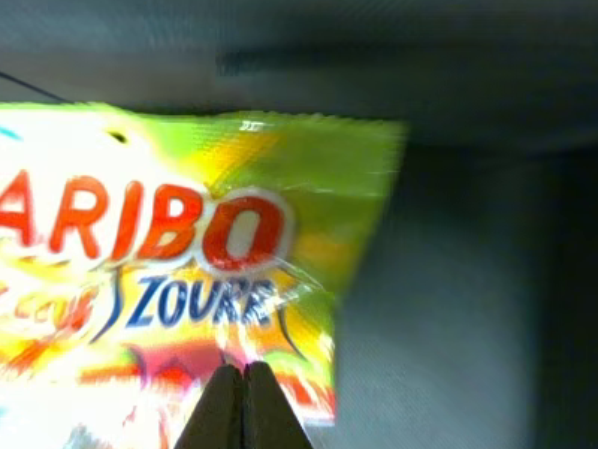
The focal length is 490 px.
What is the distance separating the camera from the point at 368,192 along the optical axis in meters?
0.133

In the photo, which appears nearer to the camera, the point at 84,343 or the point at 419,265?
the point at 84,343

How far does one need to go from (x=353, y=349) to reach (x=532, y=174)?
71 mm

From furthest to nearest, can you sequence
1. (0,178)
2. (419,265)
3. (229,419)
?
(419,265) > (0,178) > (229,419)

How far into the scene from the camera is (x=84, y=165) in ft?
0.404

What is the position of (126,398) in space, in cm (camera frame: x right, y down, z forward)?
(-4.6, 4.7, 12.4)

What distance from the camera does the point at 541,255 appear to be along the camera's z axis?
14.7 centimetres

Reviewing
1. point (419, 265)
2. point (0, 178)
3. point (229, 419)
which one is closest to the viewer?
point (229, 419)

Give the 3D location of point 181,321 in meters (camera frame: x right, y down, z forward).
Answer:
(-0.031, 0.026, 0.126)

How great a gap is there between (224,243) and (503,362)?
8.8 cm

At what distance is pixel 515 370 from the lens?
0.488 feet

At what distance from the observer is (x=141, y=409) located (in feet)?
0.407

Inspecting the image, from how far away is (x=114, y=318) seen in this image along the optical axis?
124mm

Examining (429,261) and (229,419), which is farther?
(429,261)

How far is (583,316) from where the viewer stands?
0.147m

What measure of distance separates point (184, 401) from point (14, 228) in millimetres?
66

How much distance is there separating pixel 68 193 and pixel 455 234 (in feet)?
0.358

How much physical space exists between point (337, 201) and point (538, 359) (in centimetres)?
7.6

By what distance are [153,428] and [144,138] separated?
7.6 centimetres

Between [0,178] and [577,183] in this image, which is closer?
[0,178]

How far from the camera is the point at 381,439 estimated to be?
0.494 feet

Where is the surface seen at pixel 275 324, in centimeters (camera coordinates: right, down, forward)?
(-0.6, 2.6, 12.7)

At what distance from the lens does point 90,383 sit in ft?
0.408
